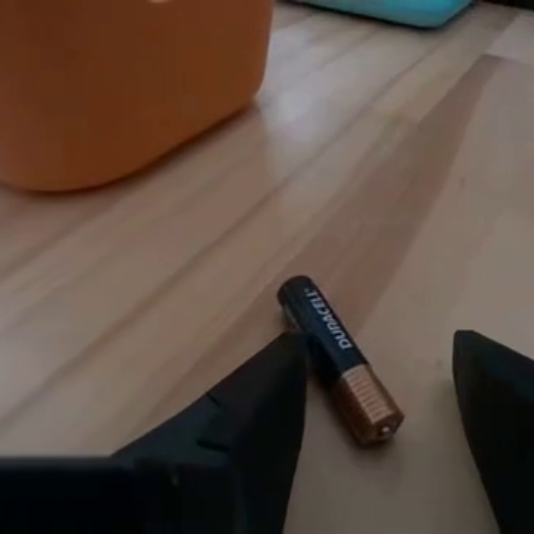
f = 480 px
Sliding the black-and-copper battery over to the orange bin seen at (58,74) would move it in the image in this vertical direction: up.
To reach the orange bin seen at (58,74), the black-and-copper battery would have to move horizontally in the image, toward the left.
